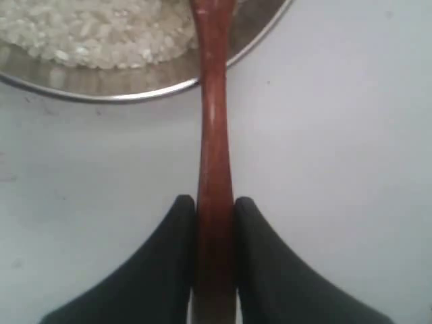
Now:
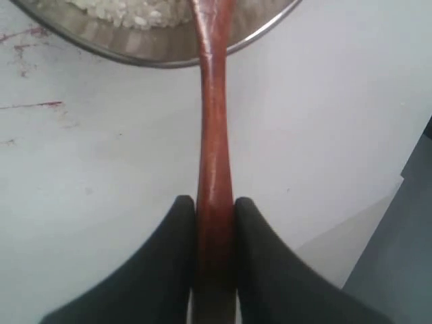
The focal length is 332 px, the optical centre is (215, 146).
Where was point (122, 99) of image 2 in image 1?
[68, 158]
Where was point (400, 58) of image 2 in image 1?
[417, 165]
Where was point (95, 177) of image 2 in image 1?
[25, 247]
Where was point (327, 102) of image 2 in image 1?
[327, 202]
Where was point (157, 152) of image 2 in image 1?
[107, 228]
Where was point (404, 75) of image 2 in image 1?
[425, 186]
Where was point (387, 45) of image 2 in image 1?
[398, 148]
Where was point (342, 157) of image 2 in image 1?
[354, 277]
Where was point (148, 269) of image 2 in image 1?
on the gripper
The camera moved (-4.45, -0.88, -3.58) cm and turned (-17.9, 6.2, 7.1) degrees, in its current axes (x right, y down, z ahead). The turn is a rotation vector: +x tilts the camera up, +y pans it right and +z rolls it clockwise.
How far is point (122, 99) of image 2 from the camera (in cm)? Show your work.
Same point in image 1: (68, 158)
Lens distortion: small
Without the rotation = (68, 158) rotated by (17.9, -6.2, -7.1) degrees = (13, 72)
Disparity in x = 13 - 122 = -109 px
Pixels from centre = 13 - 215 = -202 px
Depth = (focal length * move right - pixels from centre * move ahead) / disparity = (332 * (-4.45) - (-202) * (-3.58)) / (-109) = (-1477.4 - 723.16) / (-109) = -2200.56 / (-109) = 20.2 cm
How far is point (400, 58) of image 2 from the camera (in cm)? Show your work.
Same point in image 1: (417, 165)
Lens distortion: small
Without the rotation = (417, 165) rotated by (17.9, -6.2, -7.1) degrees = (372, 38)
Disparity in x = 372 - 400 = -28 px
Pixels from centre = 372 - 215 = 157 px
Depth = (focal length * move right - pixels from centre * move ahead) / disparity = (332 * (-4.45) - 157 * (-3.58)) / (-28) = (-1477.4 - (-562.06)) / (-28) = -915.34 / (-28) = 32.7 cm
